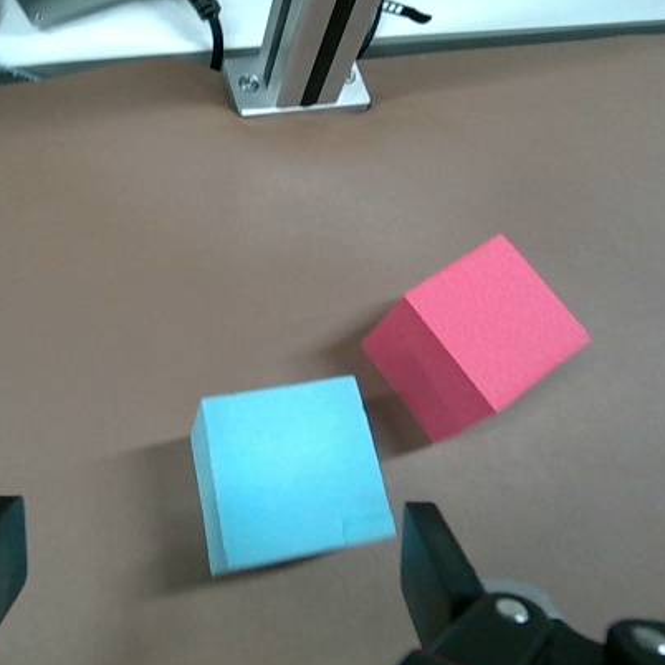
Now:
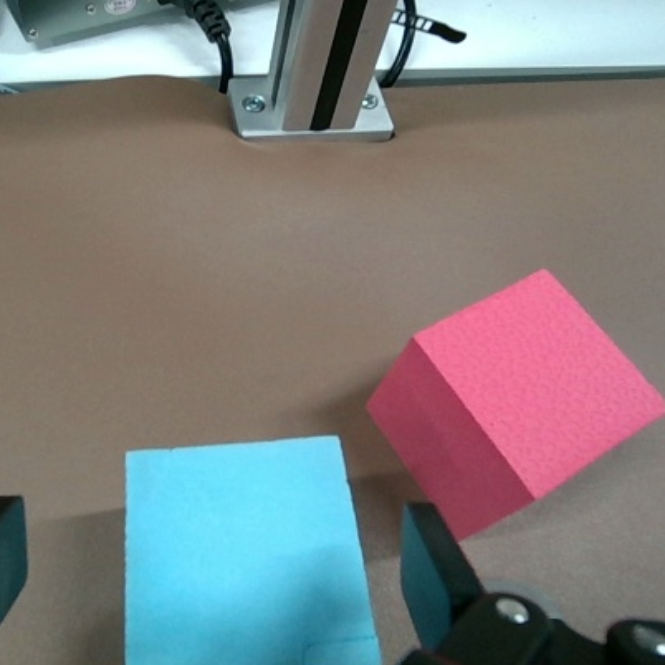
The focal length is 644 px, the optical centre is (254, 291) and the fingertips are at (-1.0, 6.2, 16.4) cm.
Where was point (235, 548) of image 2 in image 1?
[289, 463]
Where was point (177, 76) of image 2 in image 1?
[172, 54]
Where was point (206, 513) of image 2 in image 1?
[265, 440]
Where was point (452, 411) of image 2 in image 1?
[434, 350]
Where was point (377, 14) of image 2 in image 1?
[367, 4]
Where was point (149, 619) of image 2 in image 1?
[233, 514]
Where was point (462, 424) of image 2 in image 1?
[442, 360]
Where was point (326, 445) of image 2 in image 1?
[347, 384]
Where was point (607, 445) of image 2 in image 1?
[546, 369]
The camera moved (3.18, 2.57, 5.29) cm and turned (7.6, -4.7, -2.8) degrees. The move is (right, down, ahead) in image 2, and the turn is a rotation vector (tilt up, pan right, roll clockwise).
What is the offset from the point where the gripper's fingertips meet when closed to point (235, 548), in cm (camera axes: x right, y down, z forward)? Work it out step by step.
Same point in image 1: (289, 463)
Lens distortion: small
Corrected for the turn = (289, 463) rotated by (-7.6, 4.7, 2.8) degrees = (334, 563)
Shift in x = 334 − 235 = 99 px
Pixels from centre = 334 − 254 = 80 px
Depth = (focal length × move right − pixels from centre × move ahead) ÷ shift = (644 × 3.18 − 80 × 5.29) ÷ 99 = (2047.92 − 423.2) ÷ 99 = 1624.72 ÷ 99 = 16.4 cm
Right of the camera = (x − centre x) × depth ÷ focal length = (235 − 254) × 16.4 ÷ 644 = -0.5 cm
Down from the camera = (y − centre y) × depth ÷ focal length = (548 − 291) × 16.4 ÷ 644 = 6.5 cm
From the fingertips = (right, down, depth) − fingertips = (-0.5, 6.5, 16.4) − (-1.0, 6.2, 16.4) = (0.5, 0.3, 0.0) cm
If I closed now, would that point be between the fingertips? yes
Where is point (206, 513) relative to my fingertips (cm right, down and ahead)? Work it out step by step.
Same point in image 1: (265, 440)
Lens distortion: small
Corrected for the turn = (265, 440) rotated by (-7.6, 4.7, 2.8) degrees = (310, 536)
Shift in x = 310 − 206 = 104 px
Pixels from centre = 310 − 254 = 56 px
Depth = (focal length × move right − pixels from centre × move ahead) ÷ shift = (644 × 3.18 − 56 × 5.29) ÷ 104 = (2047.92 − 296.24) ÷ 104 = 1751.68 ÷ 104 = 16.8 cm
Right of the camera = (x − centre x) × depth ÷ focal length = (206 − 254) × 16.8 ÷ 644 = -1.3 cm
Down from the camera = (y − centre y) × depth ÷ focal length = (513 − 291) × 16.8 ÷ 644 = 5.8 cm
From the fingertips = (right, down, depth) − fingertips = (-1.3, 5.8, 16.8) − (-1.0, 6.2, 16.4) = (-0.3, -0.4, 0.4) cm
If I closed now, would that point be between the fingertips? yes
